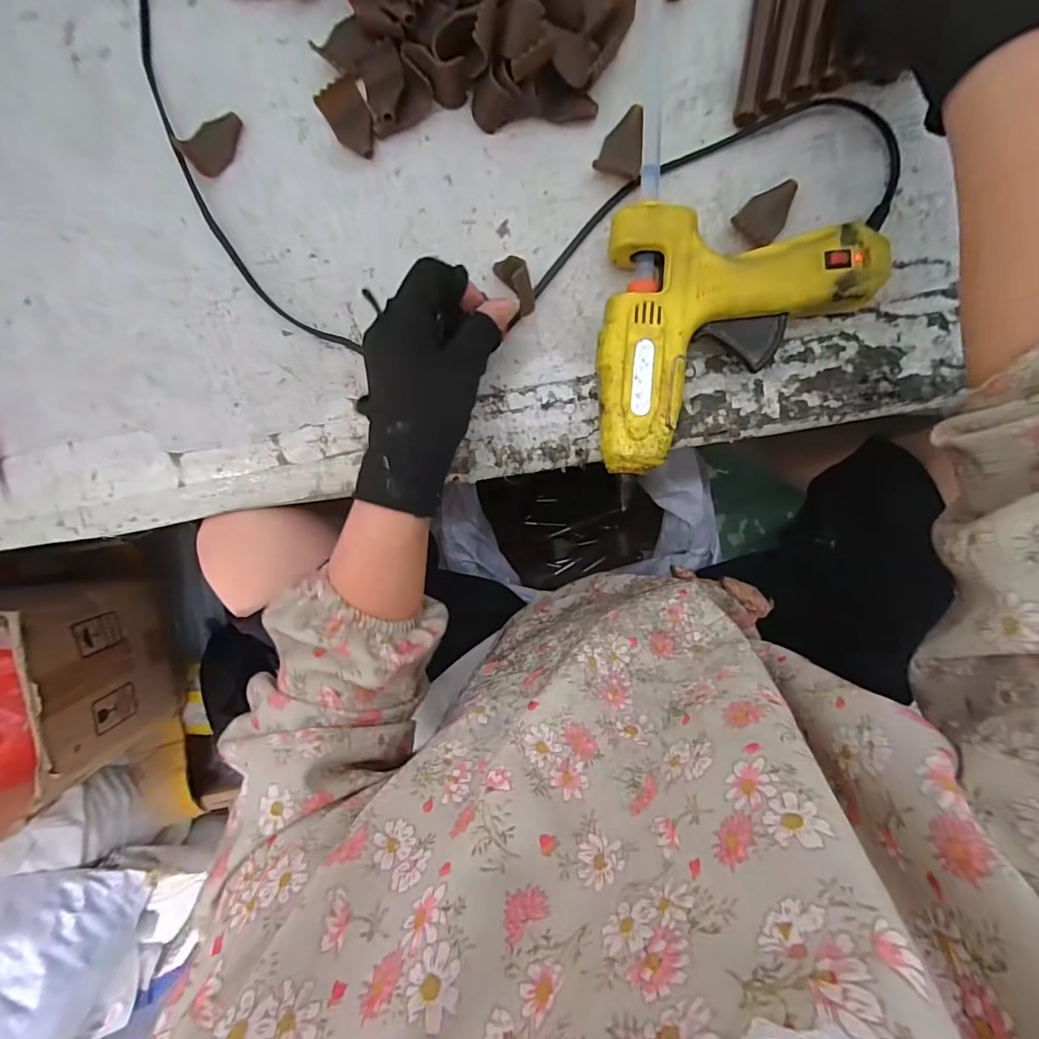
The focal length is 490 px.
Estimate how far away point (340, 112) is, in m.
0.307
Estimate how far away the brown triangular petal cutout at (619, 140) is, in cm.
30.3
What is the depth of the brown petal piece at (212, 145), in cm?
32.1
